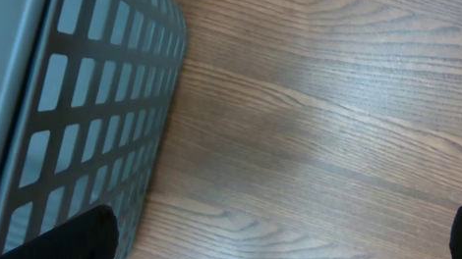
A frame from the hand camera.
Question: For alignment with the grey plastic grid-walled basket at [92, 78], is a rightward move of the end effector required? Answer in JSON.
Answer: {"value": false}

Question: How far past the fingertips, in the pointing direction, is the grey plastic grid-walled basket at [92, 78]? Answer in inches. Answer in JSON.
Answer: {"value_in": 3.6}

